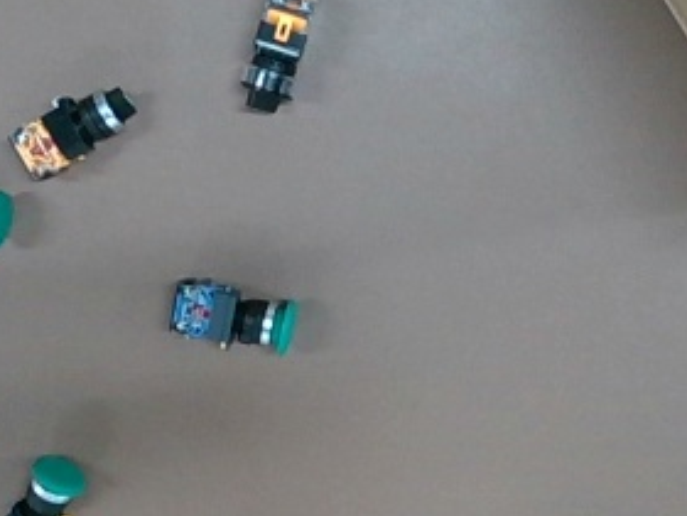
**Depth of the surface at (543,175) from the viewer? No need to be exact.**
63 centimeters

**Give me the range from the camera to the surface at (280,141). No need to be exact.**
62 centimeters

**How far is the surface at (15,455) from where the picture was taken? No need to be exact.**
66 centimeters

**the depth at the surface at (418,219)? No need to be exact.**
63 centimeters

